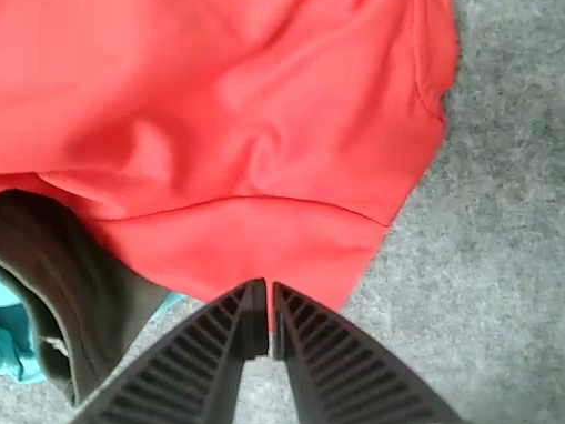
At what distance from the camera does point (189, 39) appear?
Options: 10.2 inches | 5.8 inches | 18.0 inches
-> 5.8 inches
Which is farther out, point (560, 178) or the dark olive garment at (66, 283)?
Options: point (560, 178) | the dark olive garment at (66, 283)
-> point (560, 178)
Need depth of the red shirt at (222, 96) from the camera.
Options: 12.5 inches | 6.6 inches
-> 6.6 inches
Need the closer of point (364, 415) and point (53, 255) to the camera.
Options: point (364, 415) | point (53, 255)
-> point (364, 415)
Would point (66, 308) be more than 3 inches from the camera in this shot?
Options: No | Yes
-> Yes
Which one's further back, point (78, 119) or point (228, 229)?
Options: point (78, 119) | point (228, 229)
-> point (228, 229)
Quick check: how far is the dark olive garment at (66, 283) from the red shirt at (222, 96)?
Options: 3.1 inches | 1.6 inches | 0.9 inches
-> 3.1 inches
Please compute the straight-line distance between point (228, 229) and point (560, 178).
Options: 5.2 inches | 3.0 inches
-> 5.2 inches
